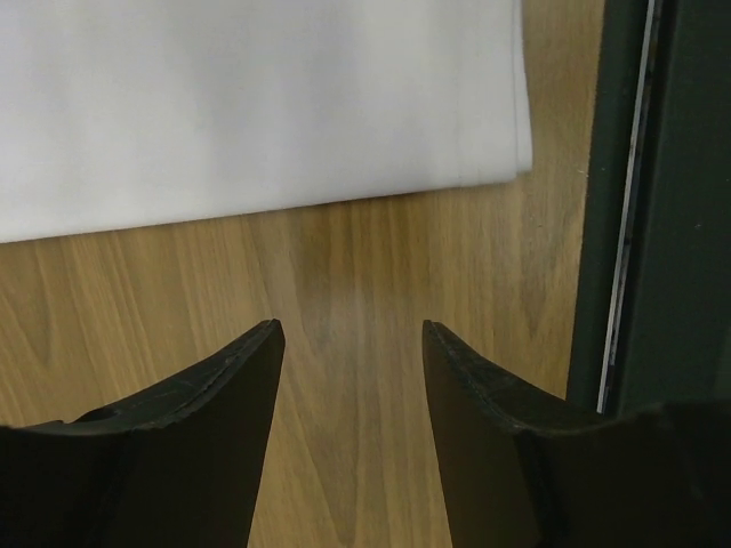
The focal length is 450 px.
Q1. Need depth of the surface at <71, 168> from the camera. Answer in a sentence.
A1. The camera is separated from the surface at <71, 168> by 18.1 centimeters.

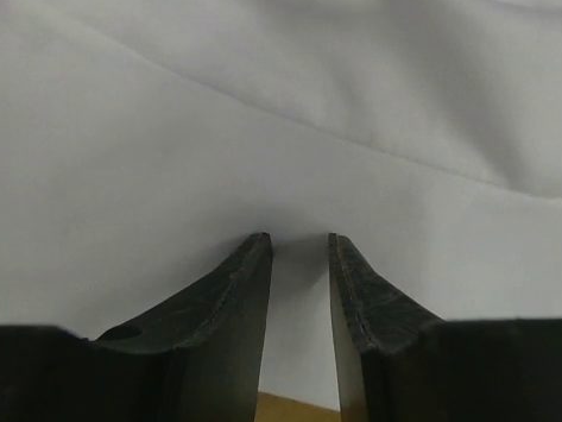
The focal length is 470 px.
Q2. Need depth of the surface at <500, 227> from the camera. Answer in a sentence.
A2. The camera is separated from the surface at <500, 227> by 16.5 centimeters.

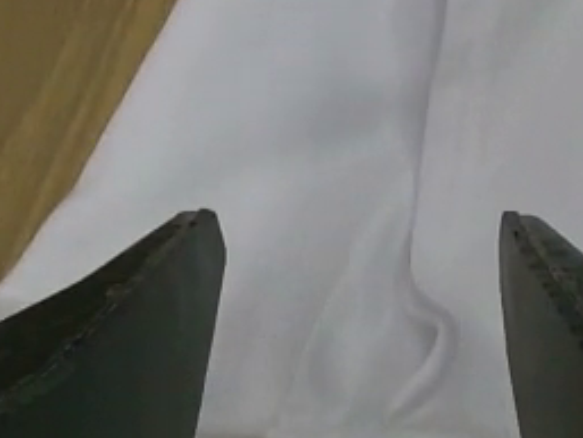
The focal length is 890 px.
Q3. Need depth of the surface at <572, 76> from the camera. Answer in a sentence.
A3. The camera is separated from the surface at <572, 76> by 23.3 centimeters.

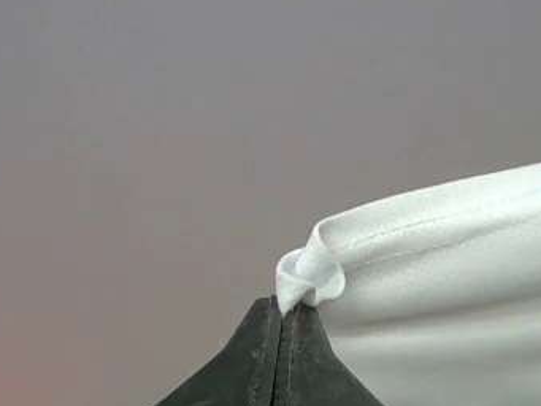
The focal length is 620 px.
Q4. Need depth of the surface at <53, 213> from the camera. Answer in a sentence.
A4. The camera is separated from the surface at <53, 213> by 33.8 centimeters.

